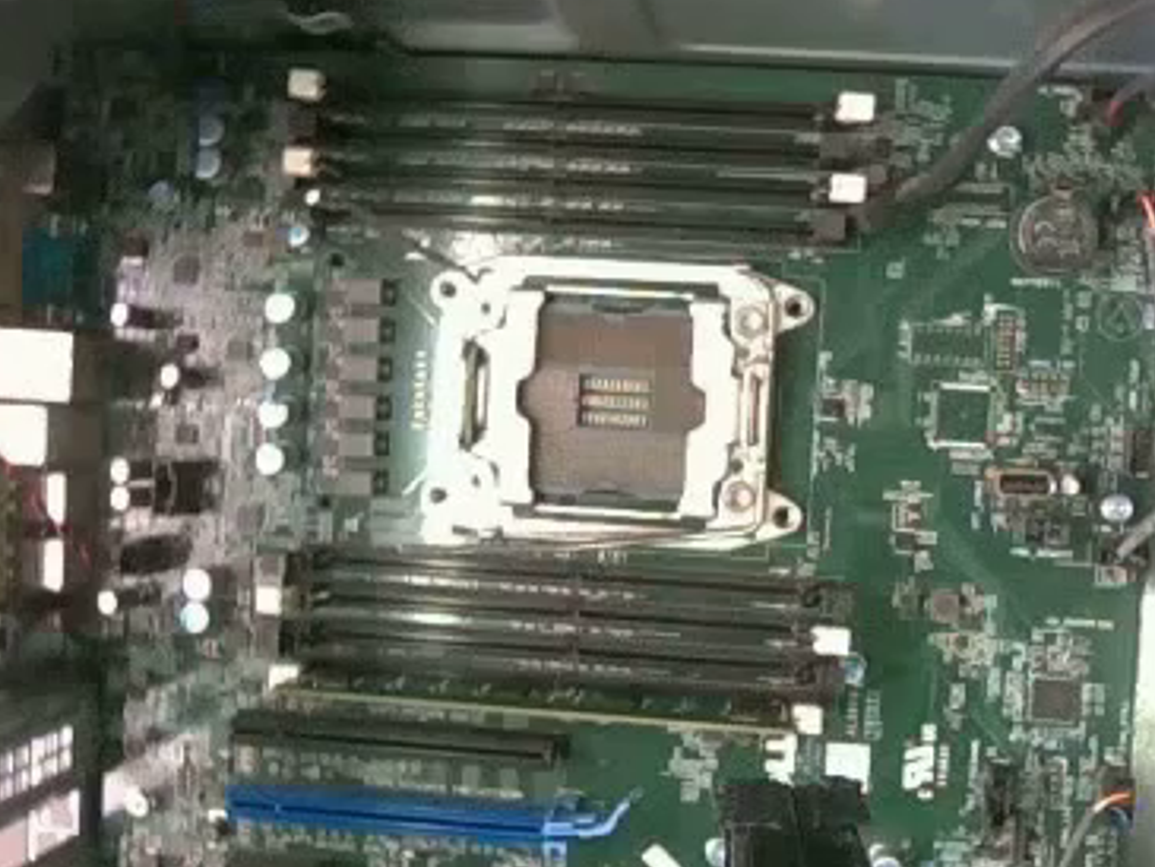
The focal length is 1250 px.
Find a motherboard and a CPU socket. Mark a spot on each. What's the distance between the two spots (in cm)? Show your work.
Motherboard: pixel (564, 479), depth ≈ 33.4 cm
CPU socket: pixel (599, 400), depth ≈ 33.2 cm
Offset in the image plane ≈ 2.3 cm
Depth offset = 33.4 - 33.2 = 0.2 cm
Straight-line distance = sqrt(offset in the image plane^2 + depth offset^2) = sqrt(2.3^2 + 0.2^2) = 2.3 cm
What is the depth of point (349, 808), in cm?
33.6
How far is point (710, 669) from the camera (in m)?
0.33
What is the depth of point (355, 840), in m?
0.34
